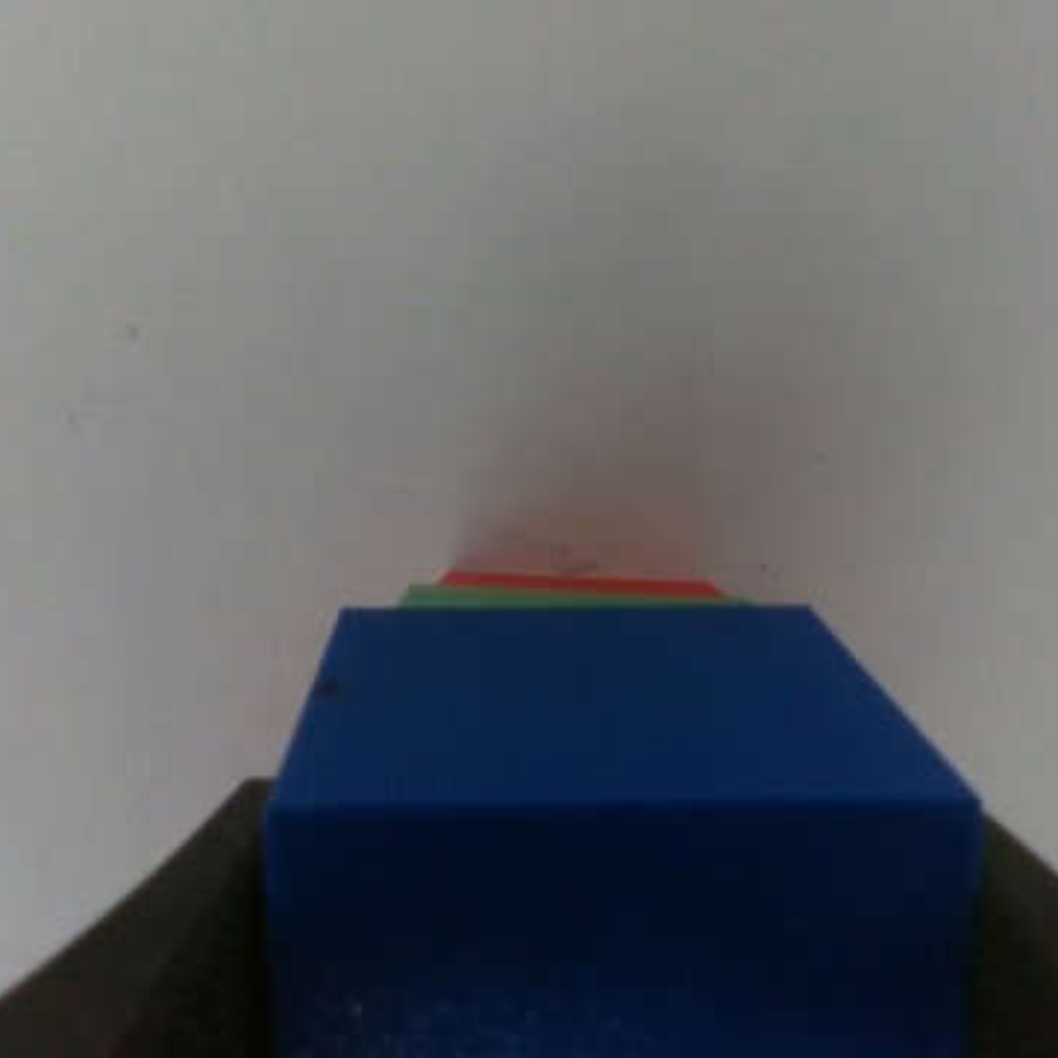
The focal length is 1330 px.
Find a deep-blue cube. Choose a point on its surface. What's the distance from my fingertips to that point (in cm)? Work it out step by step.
Where the fingertips would meet: at (600, 882), depth ≈ 11.9 cm
Deep-blue cube: at (627, 824), depth ≈ 9.7 cm
Forward = object depth - fingertip depth = 9.7 - 11.9 = -2.2 cm
Right of the fingertips ≈ 0.1 cm
Down from the fingertips ≈ -1.0 cm
Total distance = √(forward² + right² + down²) = √((-2.2)² + 0.1² + (-1.0)²) = 2.4 cm
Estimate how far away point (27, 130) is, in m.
0.230
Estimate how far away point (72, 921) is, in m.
0.233
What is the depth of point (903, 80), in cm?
23.1
